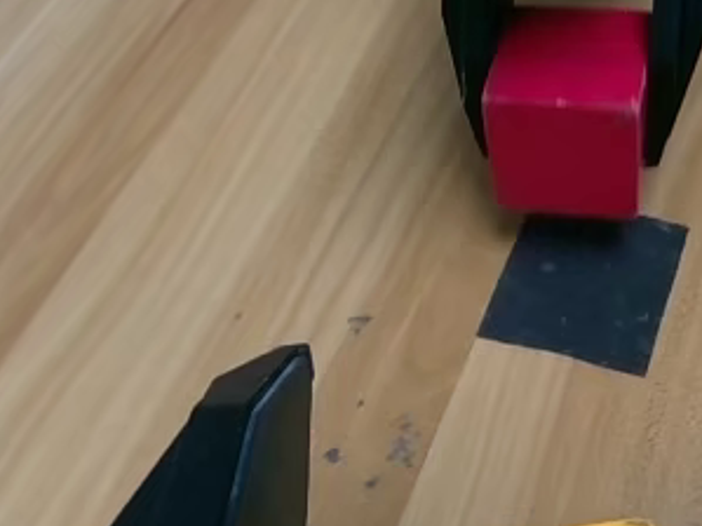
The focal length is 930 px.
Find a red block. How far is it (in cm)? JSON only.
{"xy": [564, 120], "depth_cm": 23.8}
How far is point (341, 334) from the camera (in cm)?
27.4
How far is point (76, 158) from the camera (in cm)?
32.9
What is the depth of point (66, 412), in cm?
27.1
